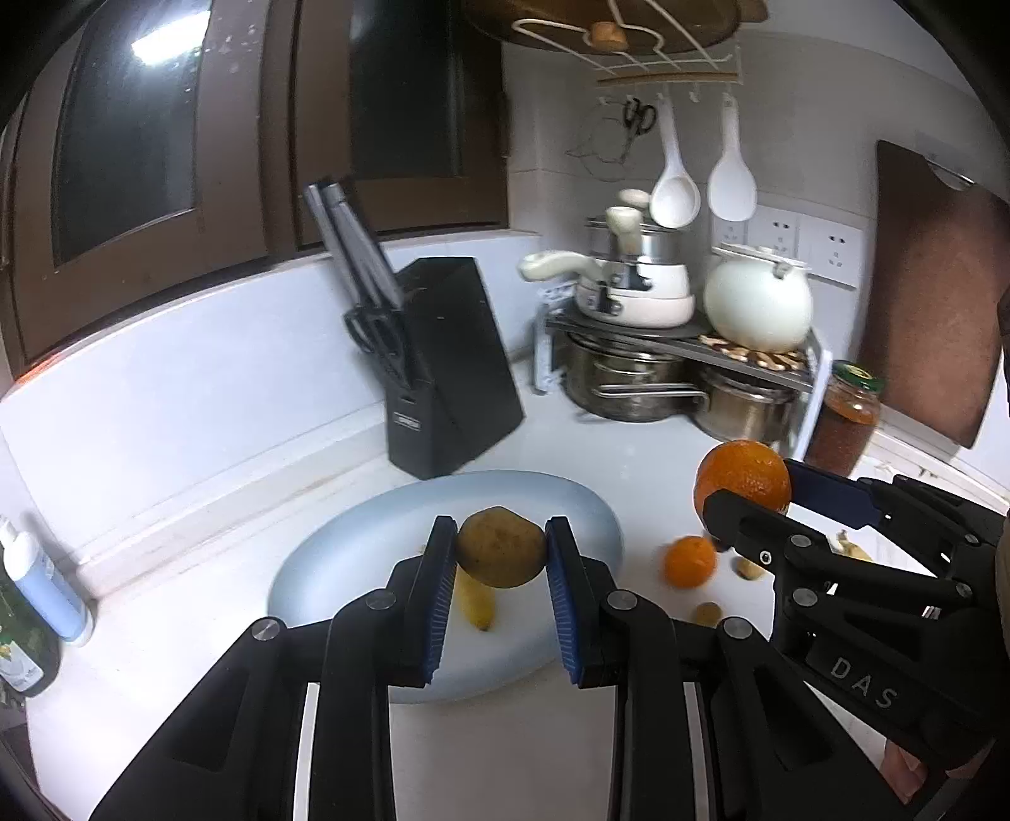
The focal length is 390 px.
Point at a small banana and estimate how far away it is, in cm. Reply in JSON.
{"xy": [475, 600], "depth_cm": 26.7}
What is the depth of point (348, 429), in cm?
44.5
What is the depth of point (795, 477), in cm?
13.6
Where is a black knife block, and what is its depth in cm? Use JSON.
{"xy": [461, 406], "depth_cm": 41.6}
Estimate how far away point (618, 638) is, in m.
0.07
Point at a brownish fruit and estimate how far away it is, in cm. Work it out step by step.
Location: (499, 548)
Opposite edges: (460, 527), (540, 571)
Size in the image = sqrt((540 - 460)**2 + (571 - 527)**2) = 91 px
Real size ~ 2.7 cm
Depth = focal length * real size / size in the image = 390 * 2.7 / 91 = 11.6 cm
